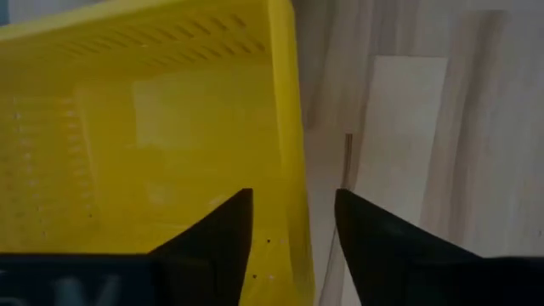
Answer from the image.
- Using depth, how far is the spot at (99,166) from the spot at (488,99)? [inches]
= 10.4
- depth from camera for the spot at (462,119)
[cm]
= 17.3
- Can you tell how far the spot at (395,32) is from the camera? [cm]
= 17.4
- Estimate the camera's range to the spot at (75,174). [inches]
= 7.5
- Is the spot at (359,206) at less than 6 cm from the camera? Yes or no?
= No
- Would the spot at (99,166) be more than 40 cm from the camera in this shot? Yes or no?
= No
